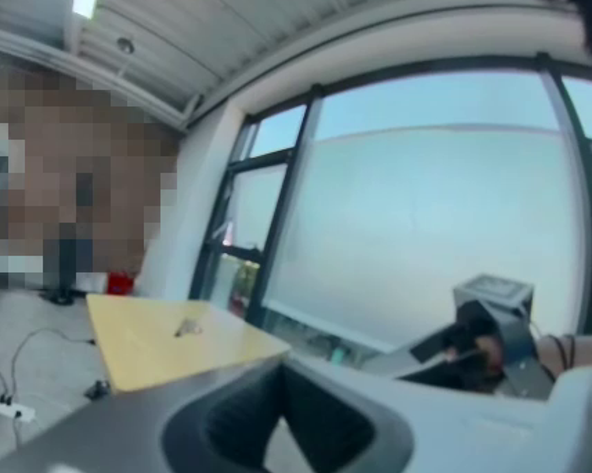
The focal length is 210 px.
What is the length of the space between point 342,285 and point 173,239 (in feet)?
5.363

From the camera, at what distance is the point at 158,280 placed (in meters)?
1.855

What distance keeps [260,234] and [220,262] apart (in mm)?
667

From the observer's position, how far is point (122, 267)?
84.48 inches

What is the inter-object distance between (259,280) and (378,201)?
890 millimetres

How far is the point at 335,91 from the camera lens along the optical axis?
5.221ft

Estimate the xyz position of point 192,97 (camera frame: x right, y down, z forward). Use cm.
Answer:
(-129.4, -184.3, 228.9)

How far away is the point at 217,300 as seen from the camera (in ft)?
6.616

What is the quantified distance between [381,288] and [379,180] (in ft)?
2.034

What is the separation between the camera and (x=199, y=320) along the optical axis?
76.8cm

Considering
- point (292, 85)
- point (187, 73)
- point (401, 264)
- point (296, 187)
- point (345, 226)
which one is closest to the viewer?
point (401, 264)

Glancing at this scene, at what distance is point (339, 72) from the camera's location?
1.473 m

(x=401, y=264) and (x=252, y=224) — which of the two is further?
(x=252, y=224)

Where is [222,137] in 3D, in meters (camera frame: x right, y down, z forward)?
(-0.761, -1.058, 2.031)

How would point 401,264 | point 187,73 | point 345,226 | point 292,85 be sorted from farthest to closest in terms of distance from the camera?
point 187,73 → point 292,85 → point 345,226 → point 401,264

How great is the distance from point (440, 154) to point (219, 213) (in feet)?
6.163

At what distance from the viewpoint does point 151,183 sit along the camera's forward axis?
2.399 m

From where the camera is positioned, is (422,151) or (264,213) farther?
(264,213)

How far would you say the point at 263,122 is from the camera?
2.192 m

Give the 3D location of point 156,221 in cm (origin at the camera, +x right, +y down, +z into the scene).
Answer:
(-179.6, -22.0, 238.4)

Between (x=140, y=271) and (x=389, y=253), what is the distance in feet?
9.513

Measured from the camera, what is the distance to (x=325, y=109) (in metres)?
1.631

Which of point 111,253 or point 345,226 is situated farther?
point 111,253
